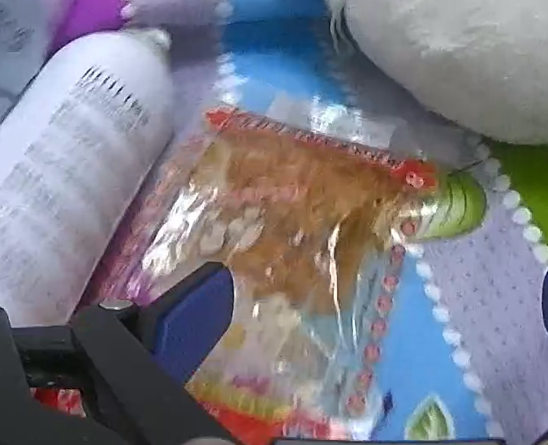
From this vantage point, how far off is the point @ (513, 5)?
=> The camera is 19.0 cm from the point @ (513, 5).
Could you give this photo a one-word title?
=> Packet
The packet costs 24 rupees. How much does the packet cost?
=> The packet costs 24 rupees.
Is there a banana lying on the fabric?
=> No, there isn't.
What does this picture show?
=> A shiny clear plastic packet with red edging lies on a colourful patterned fabric, with a white bottle or can on the left, something white and fuzzy at the top right, and dark gripper parts in front.
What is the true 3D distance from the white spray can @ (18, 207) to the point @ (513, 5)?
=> Best guess: 17.6 cm.
